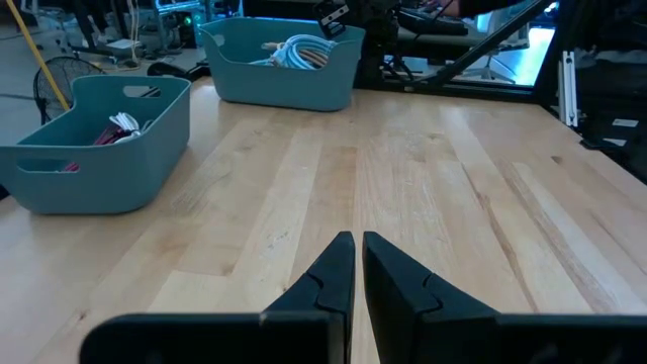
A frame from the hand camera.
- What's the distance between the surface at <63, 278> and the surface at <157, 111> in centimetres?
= 25.5
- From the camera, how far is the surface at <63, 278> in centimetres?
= 24.4
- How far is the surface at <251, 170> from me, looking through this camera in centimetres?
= 38.2
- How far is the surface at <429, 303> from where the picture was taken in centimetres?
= 6.1
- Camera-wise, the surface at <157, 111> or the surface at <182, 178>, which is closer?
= surface at <182, 178>
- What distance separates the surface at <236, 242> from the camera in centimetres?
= 28.5
